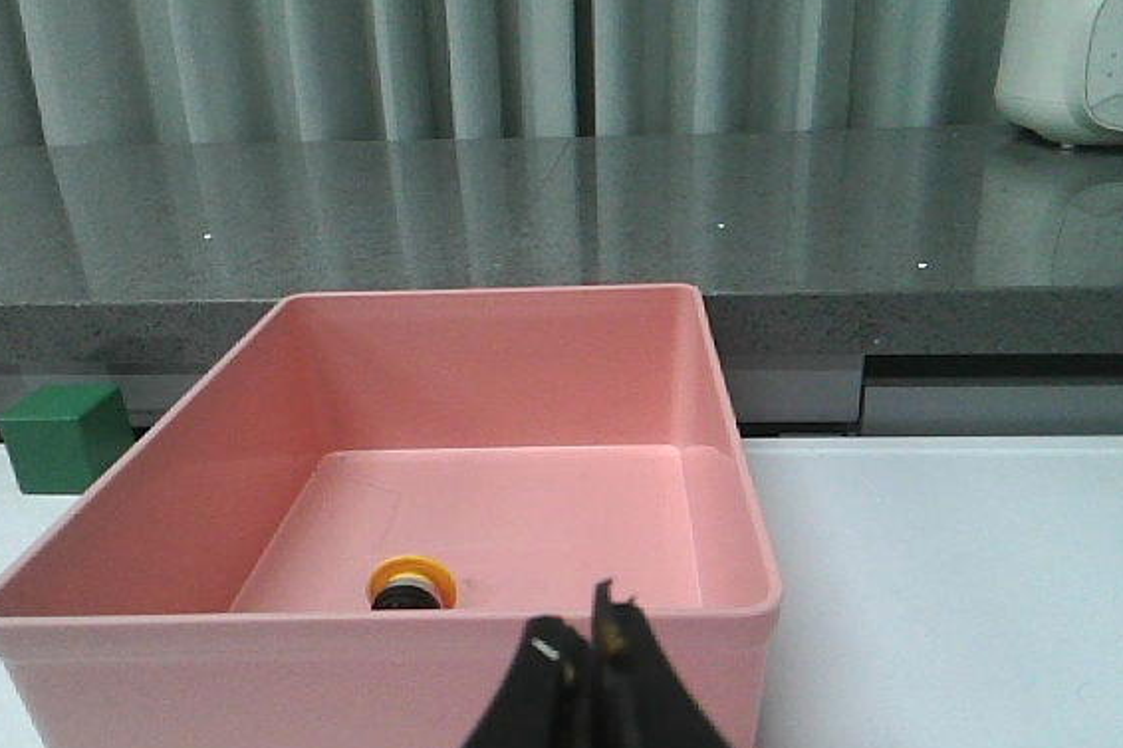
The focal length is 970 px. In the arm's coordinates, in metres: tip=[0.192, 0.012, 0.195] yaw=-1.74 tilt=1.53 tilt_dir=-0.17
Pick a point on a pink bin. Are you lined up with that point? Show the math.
Pink bin: pixel (181, 723)
Going straight down, the gripper lands: below the image
Error right in the image ~ -0.131 m
Error up in the image ~ 0.147 m
Image right, in the arm's axes = (cos(yaw), sin(yaw)) = (cos(-1.74), sin(-1.74)) = (-0.168, -0.986)
Image up, in the arm's axes = (-sin(yaw), cos(yaw)) = (0.986, -0.168)
Move = error right * image right + error up * image up = -0.131 * (-0.168, -0.986) + 0.147 * (0.986, -0.168) = (0.167, 0.104) m
Target = tip + move = (0.192, 0.012) + (0.167, 0.104) = (0.359, 0.116) m
Distance to move = sqrt(0.167**2 + 0.104**2) = 0.197 m
Lined up (within 0.02 m)? 0.197 >= 0.02, so no
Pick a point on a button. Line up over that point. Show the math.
Button: pixel (413, 582)
Going straight down, the gripper lands: below the image
Error right in the image ~ -0.080 m
Error up in the image ~ 0.258 m
Image right, in the arm's axes = (cos(yaw), sin(yaw)) = (cos(-1.74), sin(-1.74)) = (-0.168, -0.986)
Image up, in the arm's axes = (-sin(yaw), cos(yaw)) = (0.986, -0.168)
Move = error right * image right + error up * image up = -0.080 * (-0.168, -0.986) + 0.258 * (0.986, -0.168) = (0.268, 0.036) m
Target = tip + move = (0.192, 0.012) + (0.268, 0.036) = (0.460, 0.048) m
Distance to move = sqrt(0.268**2 + 0.036**2) = 0.270 m
Lined up to begin with (within 0.02 m)? 0.270 >= 0.02, so no
